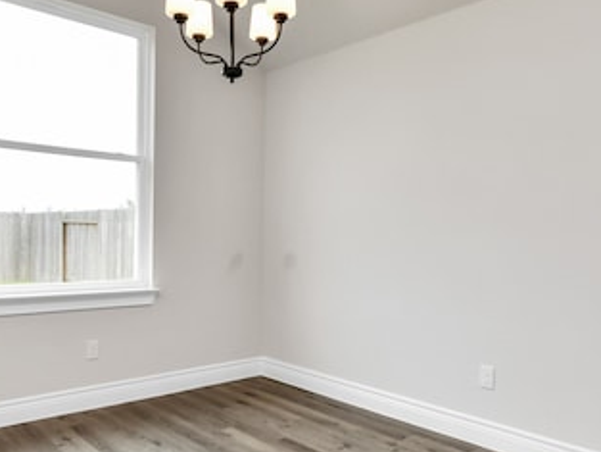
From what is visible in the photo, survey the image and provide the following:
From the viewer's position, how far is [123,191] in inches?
146

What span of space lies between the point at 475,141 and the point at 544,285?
87 cm

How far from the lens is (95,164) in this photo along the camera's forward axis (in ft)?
11.7

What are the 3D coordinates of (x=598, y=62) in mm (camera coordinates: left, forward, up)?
(-1398, 2801, 772)

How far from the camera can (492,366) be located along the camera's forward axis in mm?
3145

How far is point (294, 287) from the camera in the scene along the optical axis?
167 inches

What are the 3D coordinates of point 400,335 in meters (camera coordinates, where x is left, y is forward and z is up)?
(-0.61, 3.56, -0.69)

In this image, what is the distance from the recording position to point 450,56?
11.0 ft

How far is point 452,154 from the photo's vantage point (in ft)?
11.0

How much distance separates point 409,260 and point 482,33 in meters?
1.36

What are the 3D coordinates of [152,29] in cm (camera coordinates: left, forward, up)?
(102, 376, 134)

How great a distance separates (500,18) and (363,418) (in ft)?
8.05

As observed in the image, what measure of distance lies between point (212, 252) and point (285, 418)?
1.33 meters

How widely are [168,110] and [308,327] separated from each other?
1.87 m

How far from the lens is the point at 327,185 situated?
4.03 meters

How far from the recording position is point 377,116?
3737 millimetres

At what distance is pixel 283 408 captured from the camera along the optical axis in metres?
3.64

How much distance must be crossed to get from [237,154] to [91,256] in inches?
54.4

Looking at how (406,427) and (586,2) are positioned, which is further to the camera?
(406,427)

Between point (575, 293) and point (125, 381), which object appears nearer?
point (575, 293)
